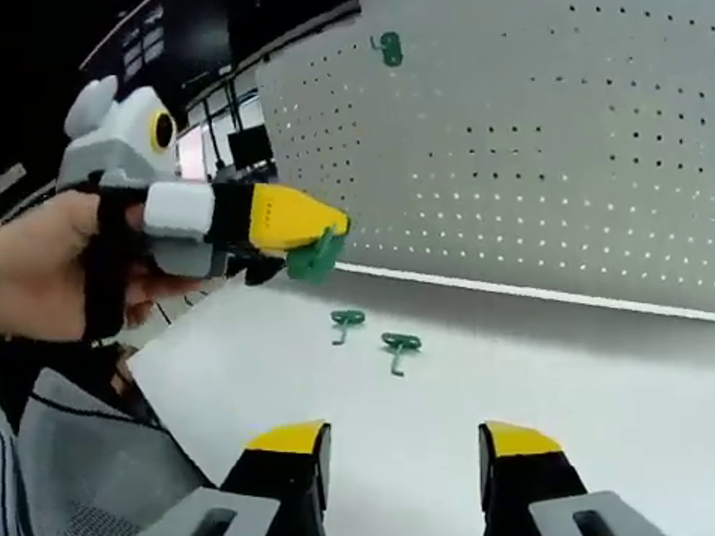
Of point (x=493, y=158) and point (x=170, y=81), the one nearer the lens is point (x=493, y=158).
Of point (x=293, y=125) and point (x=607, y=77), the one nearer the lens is point (x=607, y=77).
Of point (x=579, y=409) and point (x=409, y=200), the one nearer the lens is point (x=579, y=409).
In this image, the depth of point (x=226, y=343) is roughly 442 mm.
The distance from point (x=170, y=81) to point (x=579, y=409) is 912 mm.
